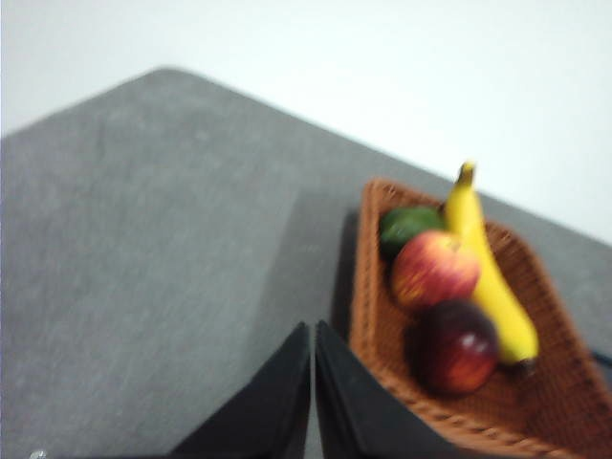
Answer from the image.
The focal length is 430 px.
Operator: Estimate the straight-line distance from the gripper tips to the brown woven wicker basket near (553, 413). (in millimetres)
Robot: 280 mm
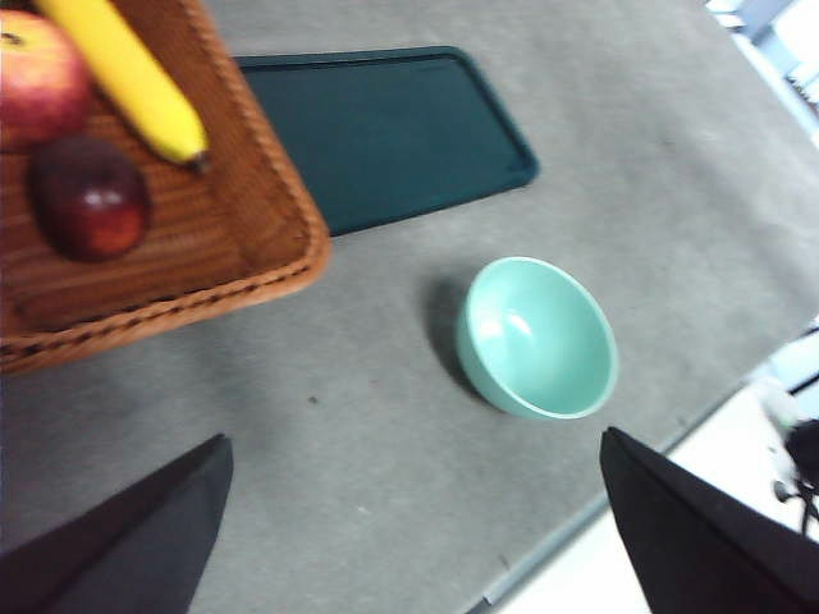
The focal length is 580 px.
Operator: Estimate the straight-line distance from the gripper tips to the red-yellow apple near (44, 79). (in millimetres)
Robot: 308 mm
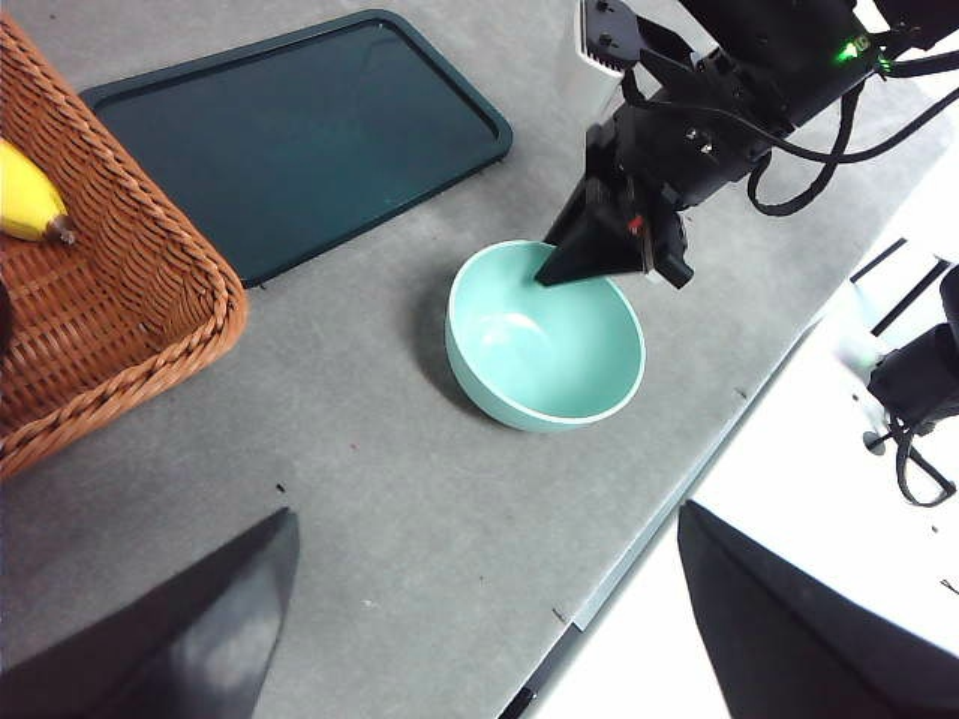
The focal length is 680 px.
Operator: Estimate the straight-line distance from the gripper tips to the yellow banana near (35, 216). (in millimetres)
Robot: 312 mm
